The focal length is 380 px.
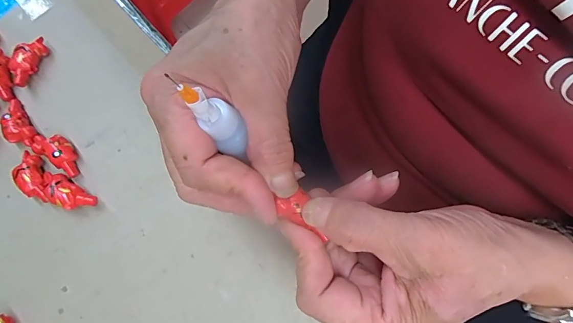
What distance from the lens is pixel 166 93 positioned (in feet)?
0.555

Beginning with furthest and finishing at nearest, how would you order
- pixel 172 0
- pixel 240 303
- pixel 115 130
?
pixel 172 0
pixel 115 130
pixel 240 303

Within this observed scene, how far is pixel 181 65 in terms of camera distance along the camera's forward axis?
170mm

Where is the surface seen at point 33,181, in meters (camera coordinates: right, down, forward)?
(-0.167, 0.013, 0.253)

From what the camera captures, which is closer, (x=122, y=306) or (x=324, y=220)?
(x=324, y=220)

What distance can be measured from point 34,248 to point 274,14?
0.723ft

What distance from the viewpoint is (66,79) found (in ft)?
0.934

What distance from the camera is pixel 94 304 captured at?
24.7 centimetres

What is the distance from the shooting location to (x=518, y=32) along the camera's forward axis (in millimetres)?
164

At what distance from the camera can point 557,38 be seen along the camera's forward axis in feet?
0.520

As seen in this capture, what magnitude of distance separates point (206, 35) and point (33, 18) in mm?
209

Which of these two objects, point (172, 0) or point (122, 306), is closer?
point (122, 306)

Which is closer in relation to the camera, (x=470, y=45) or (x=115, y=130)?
(x=470, y=45)

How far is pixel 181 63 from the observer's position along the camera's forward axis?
0.558ft

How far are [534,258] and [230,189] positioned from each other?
0.140 m

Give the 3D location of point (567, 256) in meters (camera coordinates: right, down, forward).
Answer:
(0.132, 0.045, 0.180)

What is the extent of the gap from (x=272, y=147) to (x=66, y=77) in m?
0.198

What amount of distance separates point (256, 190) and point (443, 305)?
9.5 centimetres

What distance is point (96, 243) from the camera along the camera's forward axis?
25.5cm

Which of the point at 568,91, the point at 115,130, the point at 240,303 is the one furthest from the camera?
the point at 115,130

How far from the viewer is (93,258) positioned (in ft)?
0.829

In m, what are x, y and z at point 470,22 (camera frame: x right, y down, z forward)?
(0.083, -0.063, 0.174)
